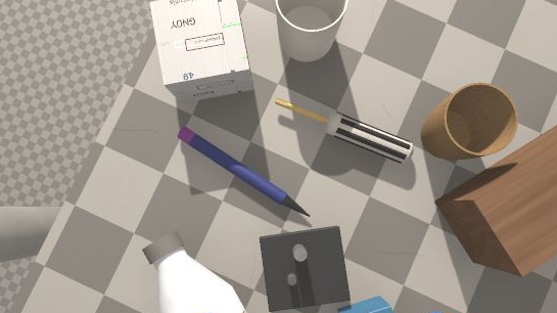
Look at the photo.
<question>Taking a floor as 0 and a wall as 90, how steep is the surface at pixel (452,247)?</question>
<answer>Approx. 0°.</answer>
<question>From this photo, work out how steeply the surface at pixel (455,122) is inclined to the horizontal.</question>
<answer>Approx. 0°.</answer>
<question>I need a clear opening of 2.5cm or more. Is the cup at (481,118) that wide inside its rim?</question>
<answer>Yes.</answer>
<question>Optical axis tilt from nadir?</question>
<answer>Approx. 7°.</answer>
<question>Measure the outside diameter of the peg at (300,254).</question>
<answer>Approx. 1.0cm.</answer>
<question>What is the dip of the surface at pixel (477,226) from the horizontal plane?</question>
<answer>Approx. 90°.</answer>
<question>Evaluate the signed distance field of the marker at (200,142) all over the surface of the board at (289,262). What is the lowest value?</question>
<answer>Approx. 1.1cm.</answer>
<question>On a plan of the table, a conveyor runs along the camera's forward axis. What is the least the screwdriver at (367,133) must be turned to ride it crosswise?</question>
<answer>Approx. 22°.</answer>
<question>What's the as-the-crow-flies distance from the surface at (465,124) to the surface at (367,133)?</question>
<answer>Approx. 9.1cm.</answer>
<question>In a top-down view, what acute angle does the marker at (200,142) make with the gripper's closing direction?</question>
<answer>Approx. 34°.</answer>
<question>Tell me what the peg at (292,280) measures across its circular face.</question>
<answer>Approx. 0.7cm.</answer>
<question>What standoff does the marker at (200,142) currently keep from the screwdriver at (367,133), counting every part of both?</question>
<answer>Approx. 5.9cm.</answer>
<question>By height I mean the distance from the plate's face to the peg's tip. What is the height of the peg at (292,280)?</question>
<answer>Approx. 1.4cm.</answer>
